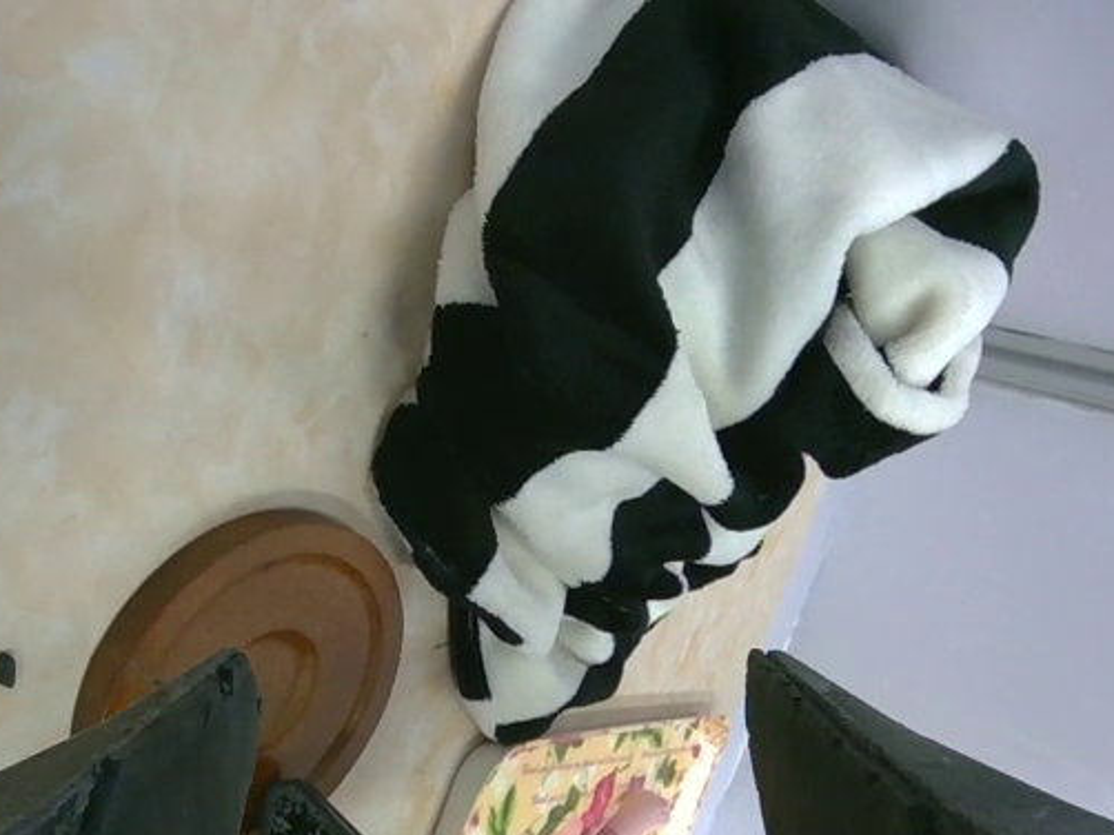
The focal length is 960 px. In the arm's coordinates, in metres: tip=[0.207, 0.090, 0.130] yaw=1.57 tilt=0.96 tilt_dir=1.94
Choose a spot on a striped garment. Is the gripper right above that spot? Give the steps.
Striped garment: pixel (740, 223)
Spot straight below the gripper: (65, 443)
Offset right in the picture ≈ 0.163 m
Offset up in the picture ≈ 0.026 m
Picture right, in the arm's axes = (cos(yaw), sin(yaw)) = (cos(1.57), sin(1.57)) = (0.001, 1.000)
Picture up, in the arm's axes = (-sin(yaw), cos(yaw)) = (-1.000, 0.001)
Move = offset right · picture right + offset up · picture up = 0.163 · (0.001, 1.000) + 0.026 · (-1.000, 0.001) = (-0.026, 0.163) m
New position = tip + move = (0.207, 0.090) + (-0.026, 0.163) = (0.181, 0.253) m
Distance to move = √((-0.026)² + 0.163²) = 0.165 m
Lined up (within 0.02 m)? 0.165 ≥ 0.02, so no
